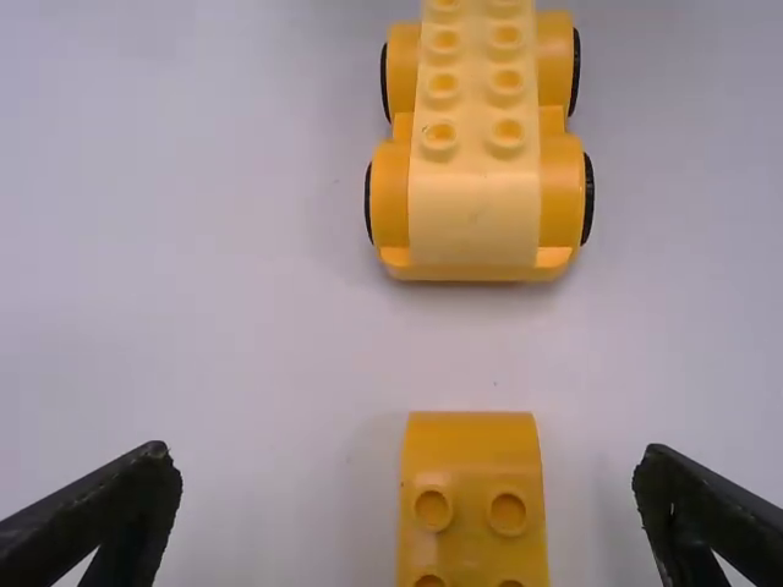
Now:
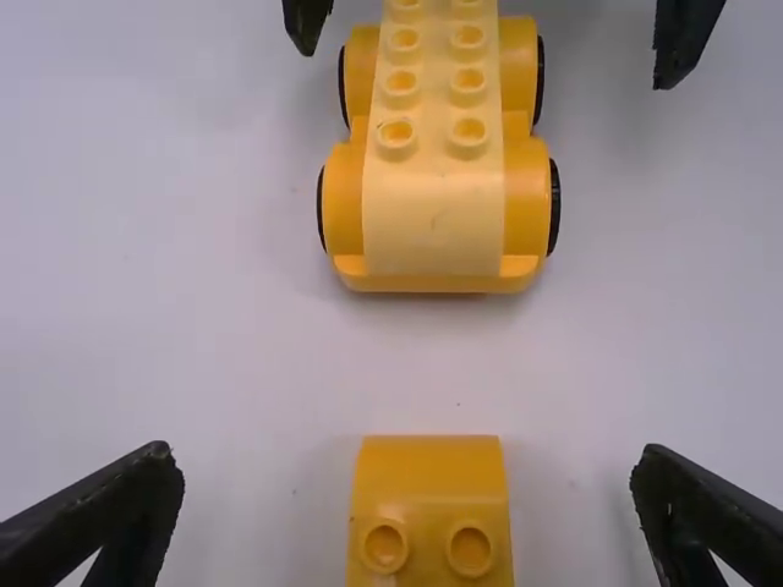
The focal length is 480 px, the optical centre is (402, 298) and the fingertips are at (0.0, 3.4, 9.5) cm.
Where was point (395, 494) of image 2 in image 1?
[440, 463]
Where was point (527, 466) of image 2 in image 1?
[559, 441]
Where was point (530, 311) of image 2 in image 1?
[564, 297]
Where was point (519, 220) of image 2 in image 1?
[554, 215]
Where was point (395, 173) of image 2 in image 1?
[439, 173]
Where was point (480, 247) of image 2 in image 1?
[517, 241]
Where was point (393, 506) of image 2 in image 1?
[439, 474]
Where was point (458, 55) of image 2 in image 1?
[496, 56]
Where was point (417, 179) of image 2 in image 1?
[460, 178]
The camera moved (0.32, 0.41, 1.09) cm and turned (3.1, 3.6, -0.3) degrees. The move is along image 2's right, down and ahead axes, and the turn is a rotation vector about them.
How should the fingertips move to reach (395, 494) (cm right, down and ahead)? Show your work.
In image 1: (440, 463)
Lens distortion: small
With the camera's turn undone = (440, 463) rotated by (-3.1, -3.6, 0.3) degrees = (409, 492)
Shift in x = 409 - 395 = 14 px
Pixels from centre = 409 - 402 = 7 px
Depth = (focal length · move right - pixels from centre · move ahead) / shift = (480 · 0.32 - 7 · 1.09) / 14 = (153.6 - 7.63) / 14 = 145.97 / 14 = 10.4 cm
Right of the camera = (x - centre x) · depth / focal length = (395 - 402) · 10.4 / 480 = -0.2 cm
Down from the camera = (y - centre y) · depth / focal length = (494 - 298) · 10.4 / 480 = 4.2 cm
From the fingertips = (right, down, depth) - fingertips = (-0.2, 4.2, 10.4) - (0.0, 3.4, 9.5) = (-0.2, 0.8, 0.9) cm
Between the fingers? maybe
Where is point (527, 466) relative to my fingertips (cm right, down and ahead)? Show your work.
In image 1: (559, 441)
Lens distortion: small
With the camera's turn undone = (559, 441) rotated by (-3.1, -3.6, 0.3) degrees = (528, 468)
Shift in y = 468 - 466 = 2 px, too small to triangulate
Depth ≈ 11.6 cm
Right of the camera = (x - centre x) · depth / focal length = (527 - 402) · 11.6 / 480 = 3.0 cm
Down from the camera = (y - centre y) · depth / focal length = (466 - 298) · 11.6 / 480 = 4.1 cm
From the fingertips = (right, down, depth) - fingertips = (3.0, 4.1, 11.6) - (0.0, 3.4, 9.5) = (3.0, 0.7, 2.1) cm
Between the fingers? no
